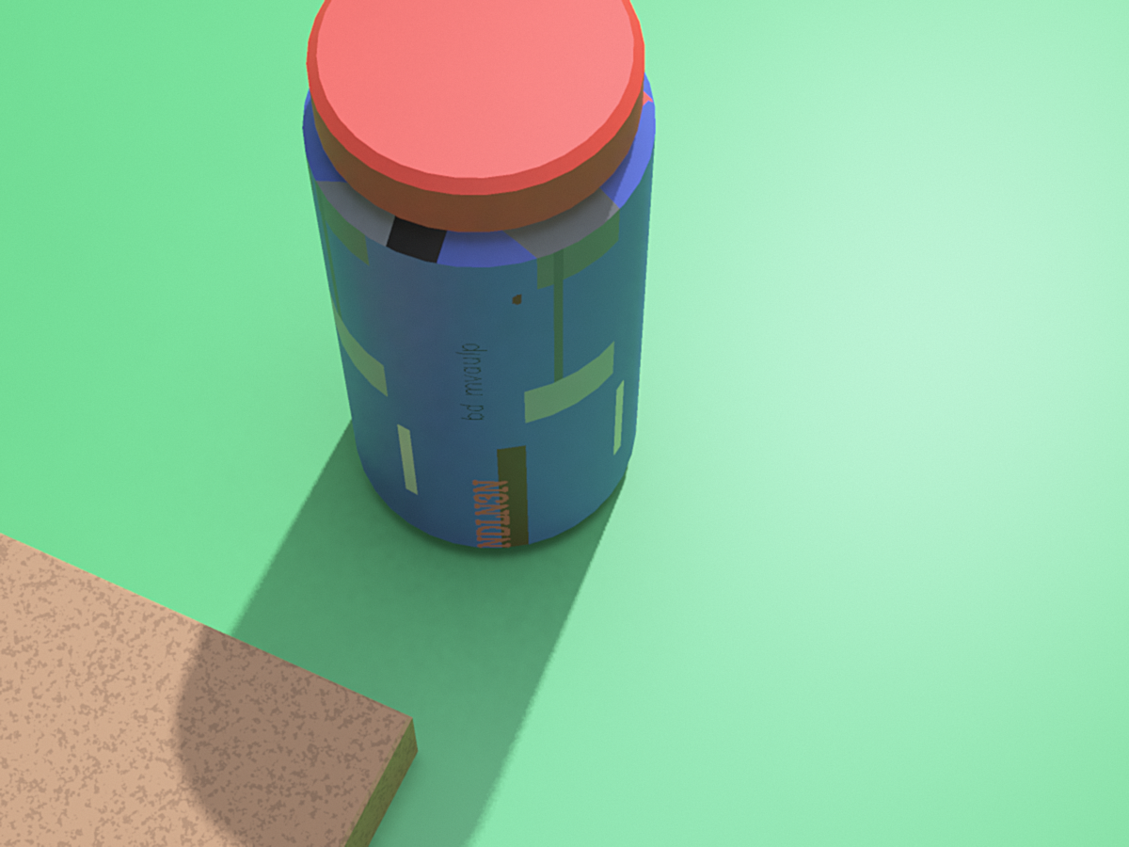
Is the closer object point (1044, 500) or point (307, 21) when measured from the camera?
point (1044, 500)

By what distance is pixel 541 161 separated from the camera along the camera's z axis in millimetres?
359

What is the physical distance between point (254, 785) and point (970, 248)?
20.9 centimetres

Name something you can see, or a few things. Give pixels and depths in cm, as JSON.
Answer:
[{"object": "jar", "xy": [484, 250], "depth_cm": 37.2}]

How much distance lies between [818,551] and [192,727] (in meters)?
0.140

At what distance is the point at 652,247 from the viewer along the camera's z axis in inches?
20.27

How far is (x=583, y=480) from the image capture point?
458 mm

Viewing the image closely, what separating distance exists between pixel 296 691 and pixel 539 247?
0.117 metres

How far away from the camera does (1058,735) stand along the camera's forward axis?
45.8 centimetres

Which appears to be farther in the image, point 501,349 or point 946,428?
point 946,428

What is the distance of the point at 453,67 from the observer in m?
0.368

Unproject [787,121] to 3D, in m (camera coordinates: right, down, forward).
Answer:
(0.054, -0.073, 0.532)

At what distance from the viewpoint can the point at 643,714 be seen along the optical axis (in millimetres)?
460

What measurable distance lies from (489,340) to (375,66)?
2.17 inches

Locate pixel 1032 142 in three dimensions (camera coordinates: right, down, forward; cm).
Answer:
(11.3, -6.8, 52.9)

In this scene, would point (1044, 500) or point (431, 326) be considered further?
point (1044, 500)

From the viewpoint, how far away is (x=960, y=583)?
0.474 m

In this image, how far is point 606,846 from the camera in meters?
0.446
